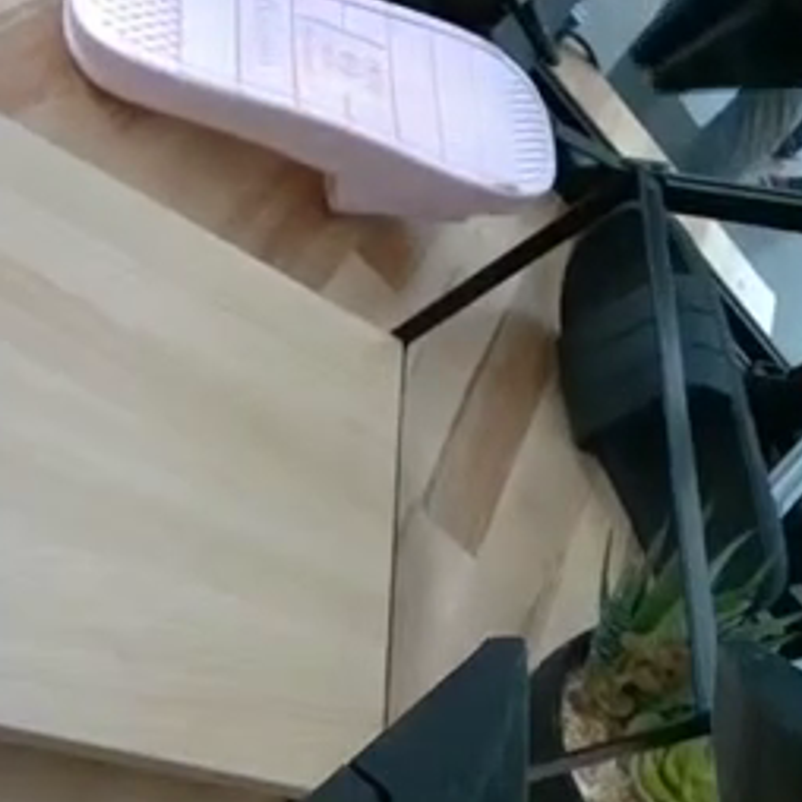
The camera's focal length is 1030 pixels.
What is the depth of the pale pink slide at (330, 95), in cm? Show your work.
Real span ≈ 23.7 cm
Edges: (69, 8), (554, 170)
Apparent span = √((554 - 69)² + (170 - 8)²) = 511 px
Depth = focal length × real span / apparent span = 1030 × 23.7 / 511 = 47.8 cm
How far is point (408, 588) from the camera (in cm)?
45.3
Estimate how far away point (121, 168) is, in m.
0.422
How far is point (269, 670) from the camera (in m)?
0.327
